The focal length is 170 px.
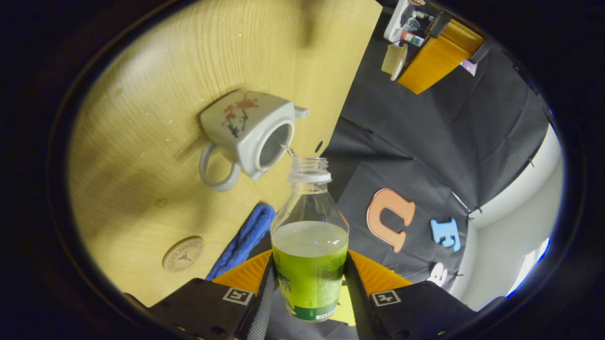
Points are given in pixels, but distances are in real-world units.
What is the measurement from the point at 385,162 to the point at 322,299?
99.1cm

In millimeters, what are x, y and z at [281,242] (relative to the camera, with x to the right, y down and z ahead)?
(-15, 55, 101)

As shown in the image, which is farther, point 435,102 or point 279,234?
point 435,102

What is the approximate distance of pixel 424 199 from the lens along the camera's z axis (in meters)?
0.866

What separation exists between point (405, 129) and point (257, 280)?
1.121 meters

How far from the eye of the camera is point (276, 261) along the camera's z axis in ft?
0.345

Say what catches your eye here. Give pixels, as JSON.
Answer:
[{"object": "teapot", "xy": [248, 134]}, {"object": "water bottle", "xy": [310, 248]}, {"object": "pale lid", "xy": [394, 60]}]

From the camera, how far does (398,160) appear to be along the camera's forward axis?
97.3 cm

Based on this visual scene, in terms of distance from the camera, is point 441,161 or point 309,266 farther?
point 441,161

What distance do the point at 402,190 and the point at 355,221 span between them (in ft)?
1.351

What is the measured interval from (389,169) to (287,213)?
0.965 m

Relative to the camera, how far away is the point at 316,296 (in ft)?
0.306

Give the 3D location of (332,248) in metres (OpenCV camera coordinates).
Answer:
(0.019, 0.058, 0.096)

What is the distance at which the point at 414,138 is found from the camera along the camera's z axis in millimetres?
891

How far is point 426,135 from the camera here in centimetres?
80.1

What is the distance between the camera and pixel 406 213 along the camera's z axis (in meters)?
0.777

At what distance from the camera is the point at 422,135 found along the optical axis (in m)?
0.826

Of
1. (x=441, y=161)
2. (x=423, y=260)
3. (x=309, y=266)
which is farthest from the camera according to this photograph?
(x=441, y=161)
